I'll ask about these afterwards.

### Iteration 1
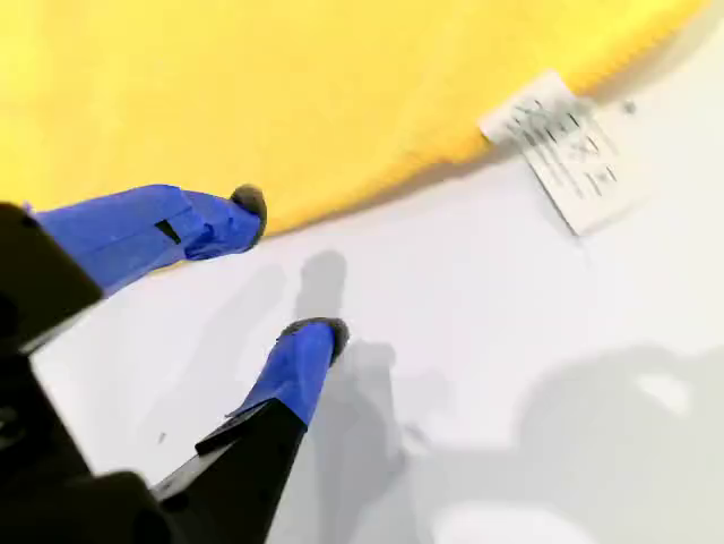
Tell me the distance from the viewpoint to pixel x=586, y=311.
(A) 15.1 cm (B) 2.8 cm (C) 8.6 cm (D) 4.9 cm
A

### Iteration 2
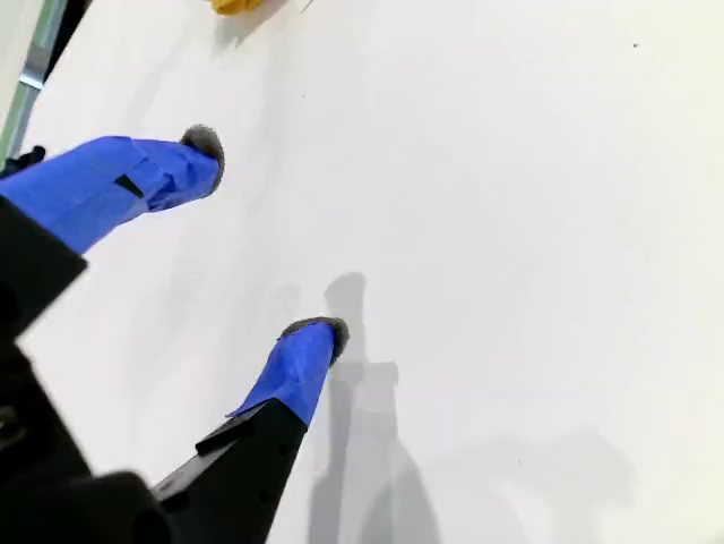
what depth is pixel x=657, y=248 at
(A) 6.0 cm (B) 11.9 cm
B
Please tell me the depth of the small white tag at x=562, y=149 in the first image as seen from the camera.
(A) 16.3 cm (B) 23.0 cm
A
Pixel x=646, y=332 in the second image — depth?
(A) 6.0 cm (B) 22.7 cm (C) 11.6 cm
C
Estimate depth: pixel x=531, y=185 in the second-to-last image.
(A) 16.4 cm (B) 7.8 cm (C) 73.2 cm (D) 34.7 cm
A
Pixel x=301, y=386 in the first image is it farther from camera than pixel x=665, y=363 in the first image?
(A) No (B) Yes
A
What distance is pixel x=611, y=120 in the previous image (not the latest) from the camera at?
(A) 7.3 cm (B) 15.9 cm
B
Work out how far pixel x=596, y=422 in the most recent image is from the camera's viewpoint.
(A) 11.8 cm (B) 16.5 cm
A
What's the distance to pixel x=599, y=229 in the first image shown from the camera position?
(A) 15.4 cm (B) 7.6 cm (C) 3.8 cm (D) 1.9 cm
A
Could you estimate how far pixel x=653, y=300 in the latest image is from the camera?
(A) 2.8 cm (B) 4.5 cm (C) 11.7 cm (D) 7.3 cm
C
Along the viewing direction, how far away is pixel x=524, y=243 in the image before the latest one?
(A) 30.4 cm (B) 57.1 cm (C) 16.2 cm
C
